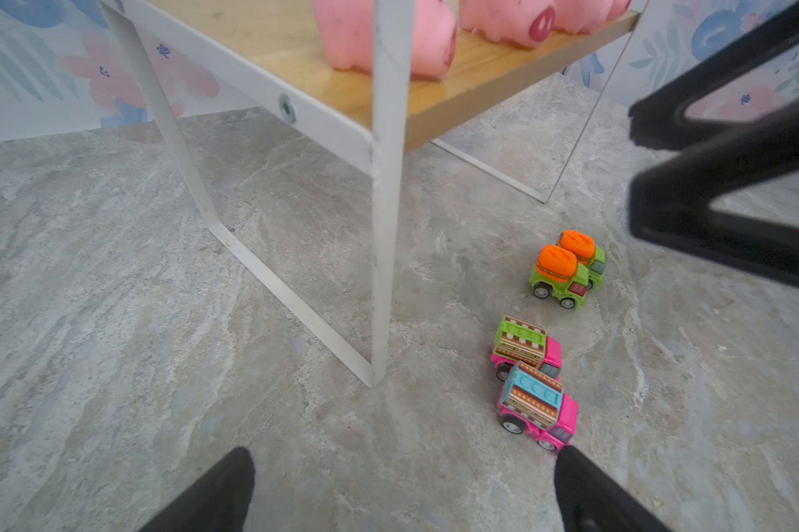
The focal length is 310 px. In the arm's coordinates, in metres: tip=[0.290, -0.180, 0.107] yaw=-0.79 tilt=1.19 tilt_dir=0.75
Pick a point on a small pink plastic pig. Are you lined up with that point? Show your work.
Small pink plastic pig: at (351, 45)
Spot straight below the gripper: (388, 513)
Offset right in the picture ≈ -0.021 m
Offset up in the picture ≈ 0.093 m
Picture right, in the arm's axes = (cos(yaw), sin(yaw)) = (cos(-0.79), sin(-0.79)) = (0.704, -0.710)
Picture up, in the arm's axes = (-sin(yaw), cos(yaw)) = (0.710, 0.704)
Move = offset right × picture right + offset up × picture up = -0.021 × (0.704, -0.710) + 0.093 × (0.710, 0.704) = (0.051, 0.080) m
Goal = tip + move = (0.290, -0.180) + (0.051, 0.080) = (0.341, -0.100) m
Distance to move = √(0.051² + 0.080²) = 0.095 m
Lined up (within 0.02 m)? 0.095 ≥ 0.02, so no
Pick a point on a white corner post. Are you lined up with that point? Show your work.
White corner post: at (385, 191)
Spot straight below the gripper: (388, 513)
Offset right in the picture ≈ -0.008 m
Offset up in the picture ≈ 0.059 m
Picture right, in the arm's axes = (cos(yaw), sin(yaw)) = (cos(-0.79), sin(-0.79)) = (0.704, -0.710)
Picture up, in the arm's axes = (-sin(yaw), cos(yaw)) = (0.710, 0.704)
Move = offset right × picture right + offset up × picture up = -0.008 × (0.704, -0.710) + 0.059 × (0.710, 0.704) = (0.036, 0.047) m
Goal = tip + move = (0.290, -0.180) + (0.036, 0.047) = (0.326, -0.133) m
Distance to move = √(0.036² + 0.047²) = 0.059 m
Lined up (within 0.02 m)? 0.059 ≥ 0.02, so no
